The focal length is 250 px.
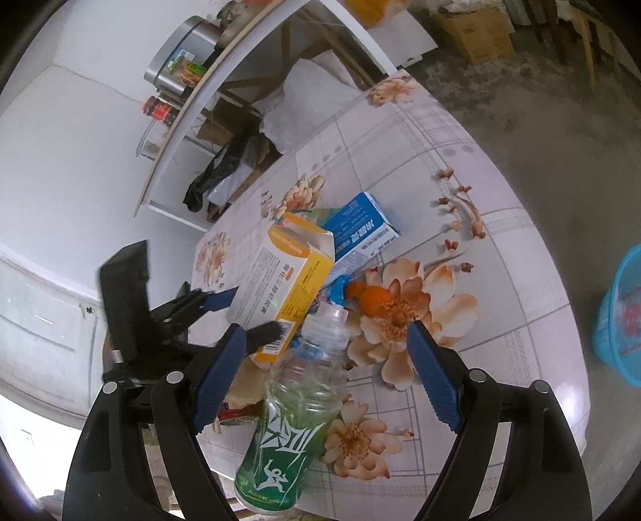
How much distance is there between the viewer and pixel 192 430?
2.03 inches

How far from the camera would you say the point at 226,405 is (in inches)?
8.68

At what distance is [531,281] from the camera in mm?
135

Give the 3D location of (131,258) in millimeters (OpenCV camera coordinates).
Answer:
(-141, -5, 137)

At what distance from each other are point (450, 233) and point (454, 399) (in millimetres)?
154

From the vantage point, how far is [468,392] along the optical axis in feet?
0.211

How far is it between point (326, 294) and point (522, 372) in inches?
7.21

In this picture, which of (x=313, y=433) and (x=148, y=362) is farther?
(x=313, y=433)

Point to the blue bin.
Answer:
[621, 316]

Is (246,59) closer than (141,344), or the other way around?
(141,344)

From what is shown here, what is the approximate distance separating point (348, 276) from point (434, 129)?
0.197 metres

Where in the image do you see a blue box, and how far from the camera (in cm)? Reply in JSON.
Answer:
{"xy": [360, 232], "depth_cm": 20.8}

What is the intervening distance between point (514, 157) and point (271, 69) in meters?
1.589

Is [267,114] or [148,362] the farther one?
[267,114]

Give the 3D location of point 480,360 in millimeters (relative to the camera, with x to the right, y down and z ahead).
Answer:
(108, 67, 139)

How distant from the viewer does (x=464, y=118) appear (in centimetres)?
70.4

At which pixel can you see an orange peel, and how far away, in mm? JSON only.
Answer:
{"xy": [373, 298], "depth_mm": 210}

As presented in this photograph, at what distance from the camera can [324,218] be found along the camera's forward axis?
0.931 ft

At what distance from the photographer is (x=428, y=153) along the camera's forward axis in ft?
0.741

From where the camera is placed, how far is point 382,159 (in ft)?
0.881

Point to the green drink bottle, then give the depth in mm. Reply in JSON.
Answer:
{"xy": [296, 417], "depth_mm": 162}
